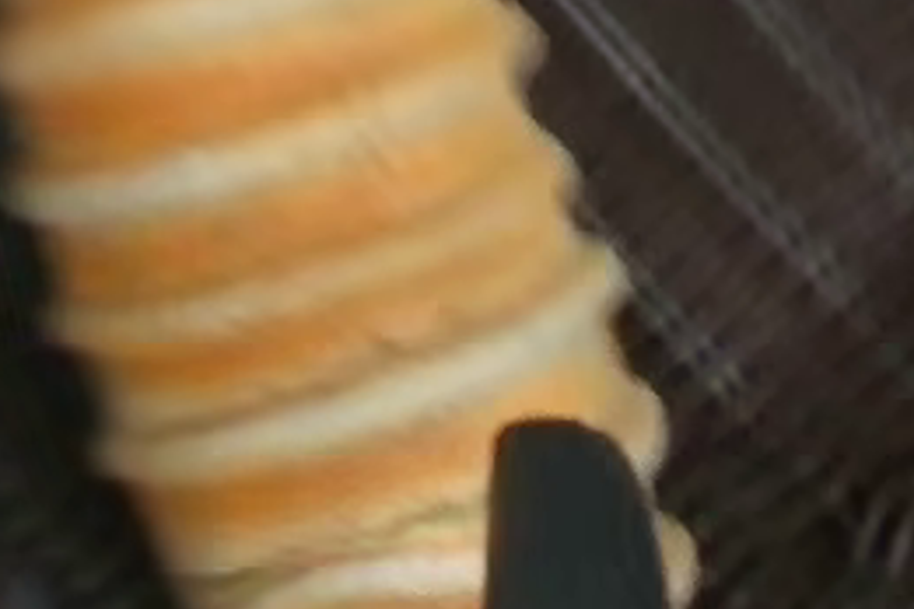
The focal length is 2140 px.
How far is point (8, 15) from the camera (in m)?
0.275
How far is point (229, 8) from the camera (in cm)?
26.6
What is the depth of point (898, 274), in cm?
33.6
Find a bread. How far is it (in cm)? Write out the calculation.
Pixel: (295, 187)
Opposite edges: (97, 375), (569, 208)
Size in pixels = √((569 − 97)² + (375 − 208)²) = 501 px
Real size ≈ 6.5 cm
Distance = focal length × real size ÷ size in pixels = 2140 × 6.5 ÷ 501 = 27.8 cm
